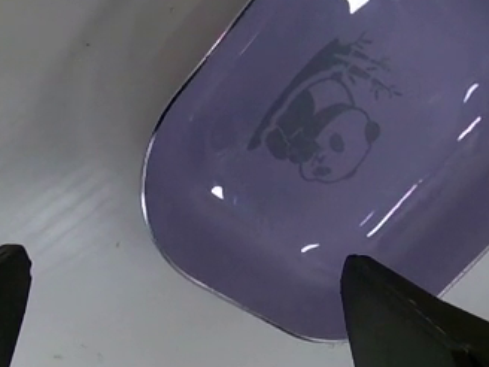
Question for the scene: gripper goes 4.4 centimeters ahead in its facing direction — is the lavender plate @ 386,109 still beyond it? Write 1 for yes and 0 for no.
1
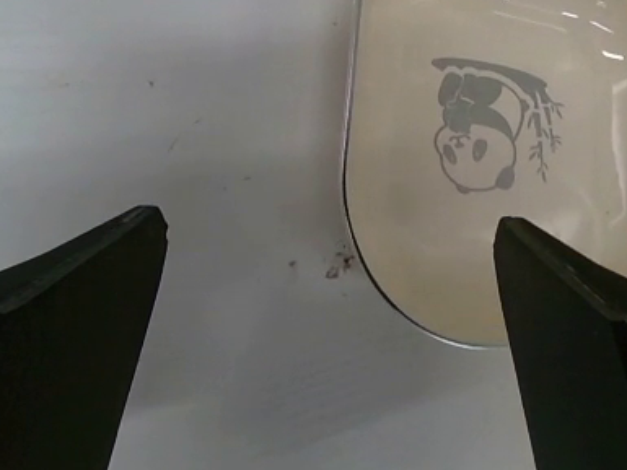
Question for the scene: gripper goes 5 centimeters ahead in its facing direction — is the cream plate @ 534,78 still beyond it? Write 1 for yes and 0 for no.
1
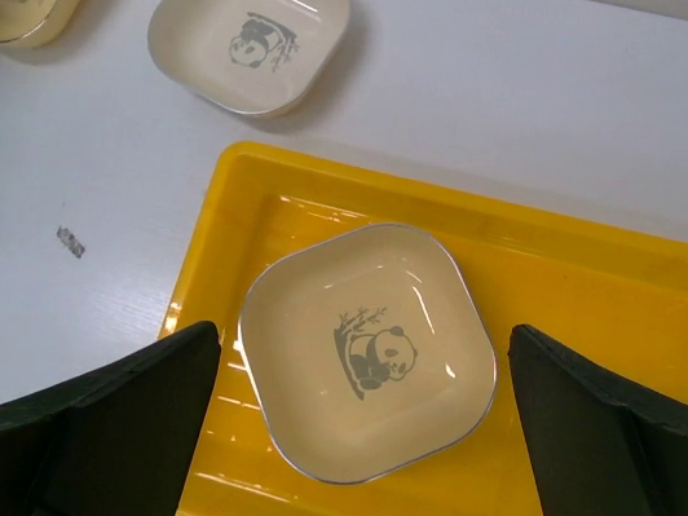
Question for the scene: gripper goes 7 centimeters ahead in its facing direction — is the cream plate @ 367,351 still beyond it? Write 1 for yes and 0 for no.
1
